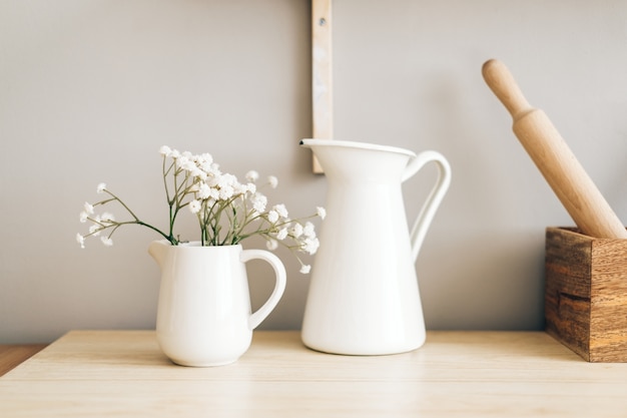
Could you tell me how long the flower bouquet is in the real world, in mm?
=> 245 mm
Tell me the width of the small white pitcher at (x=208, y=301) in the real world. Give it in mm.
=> 121 mm
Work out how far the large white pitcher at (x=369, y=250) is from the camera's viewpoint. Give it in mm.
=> 955 mm
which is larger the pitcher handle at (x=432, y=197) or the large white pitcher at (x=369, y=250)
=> The large white pitcher
